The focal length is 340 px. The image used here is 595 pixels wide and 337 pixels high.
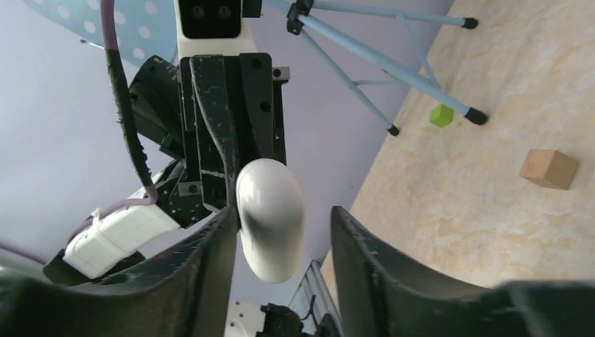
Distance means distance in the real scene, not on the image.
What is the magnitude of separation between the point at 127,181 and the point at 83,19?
0.352 metres

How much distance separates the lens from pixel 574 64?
0.372m

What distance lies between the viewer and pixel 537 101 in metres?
0.397

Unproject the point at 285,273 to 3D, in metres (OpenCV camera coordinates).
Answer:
(-0.006, 0.048, 0.152)

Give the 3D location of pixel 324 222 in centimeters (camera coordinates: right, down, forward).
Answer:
(6.6, 13.4, 83.9)

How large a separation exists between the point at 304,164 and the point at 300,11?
1.200 feet

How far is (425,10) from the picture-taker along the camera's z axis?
77.3 centimetres

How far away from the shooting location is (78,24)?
1.779ft

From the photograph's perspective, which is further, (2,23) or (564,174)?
(2,23)

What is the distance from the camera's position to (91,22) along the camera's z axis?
1.768 feet

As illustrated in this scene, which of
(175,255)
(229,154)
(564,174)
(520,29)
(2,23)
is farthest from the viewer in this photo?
(2,23)

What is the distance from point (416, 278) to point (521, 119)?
0.427 metres

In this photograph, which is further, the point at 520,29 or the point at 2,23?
the point at 2,23

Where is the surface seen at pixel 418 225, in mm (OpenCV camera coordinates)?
(184, 87, 514)

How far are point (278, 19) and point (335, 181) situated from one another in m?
0.392

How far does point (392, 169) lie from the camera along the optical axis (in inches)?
26.32

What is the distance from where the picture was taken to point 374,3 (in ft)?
2.486

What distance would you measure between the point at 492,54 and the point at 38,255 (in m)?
1.013

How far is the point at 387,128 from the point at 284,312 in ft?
1.356

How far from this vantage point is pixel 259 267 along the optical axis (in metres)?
0.153

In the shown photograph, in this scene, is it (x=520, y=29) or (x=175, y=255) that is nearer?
(x=175, y=255)

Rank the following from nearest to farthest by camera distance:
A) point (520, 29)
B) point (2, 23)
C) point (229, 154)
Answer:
point (229, 154), point (520, 29), point (2, 23)

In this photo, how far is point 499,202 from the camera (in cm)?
39.0
